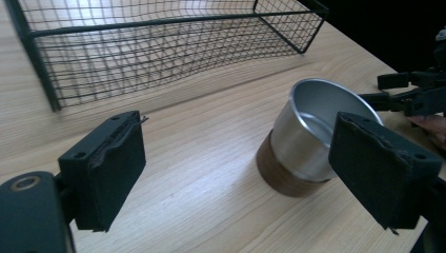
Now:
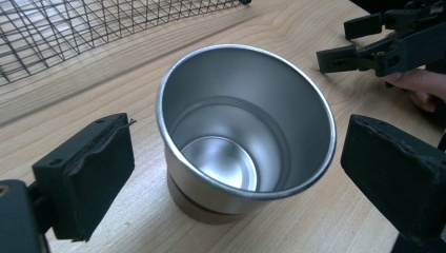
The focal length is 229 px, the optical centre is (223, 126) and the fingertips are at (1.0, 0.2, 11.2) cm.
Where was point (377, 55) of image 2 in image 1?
[406, 100]
